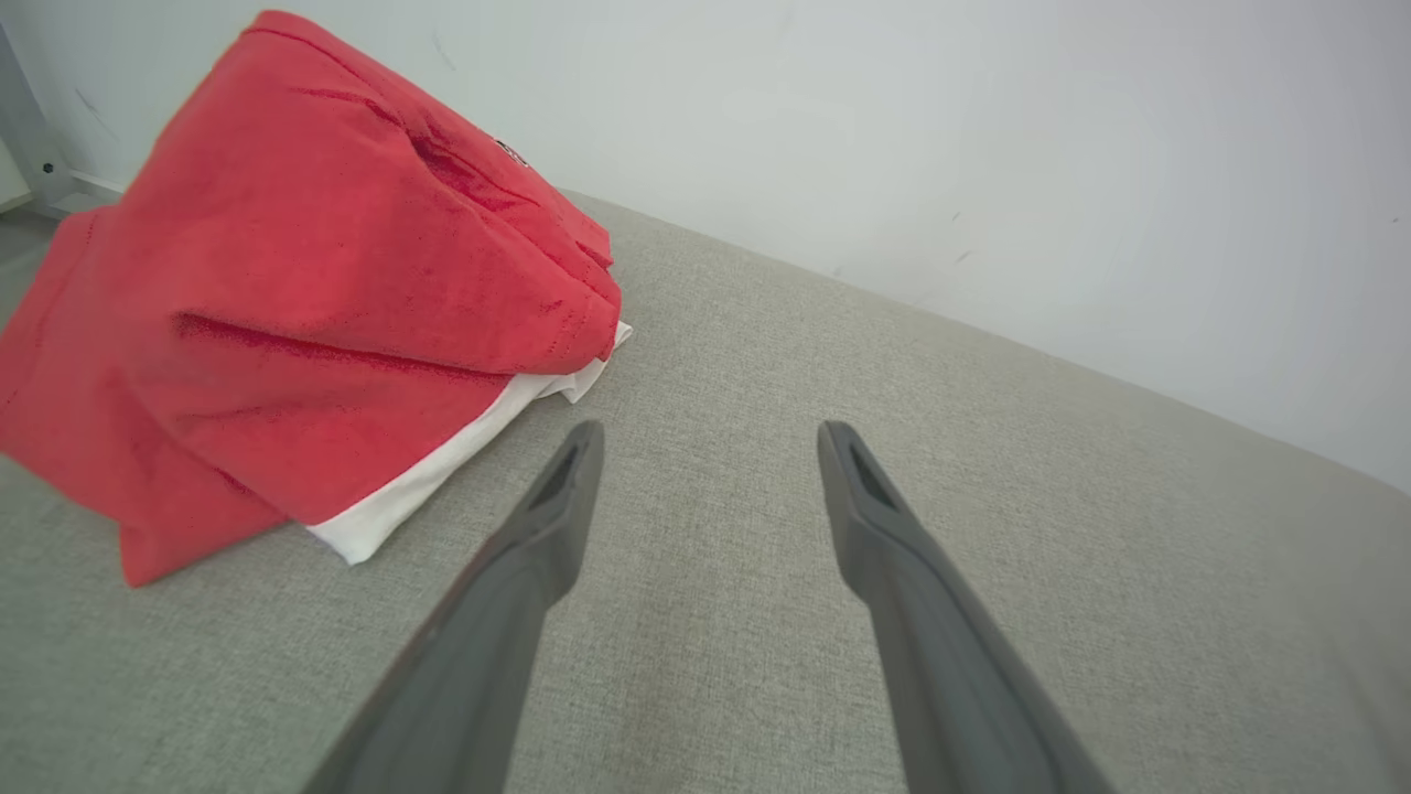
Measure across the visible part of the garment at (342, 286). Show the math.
Physical size ≈ 16.6 cm
Opposite edges: (118, 525), (487, 133)
Size in pixels = √((487 - 118)² + (525 - 133)²) = 538 px
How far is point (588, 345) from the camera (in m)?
0.198
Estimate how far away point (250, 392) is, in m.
0.140
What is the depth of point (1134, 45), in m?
0.430
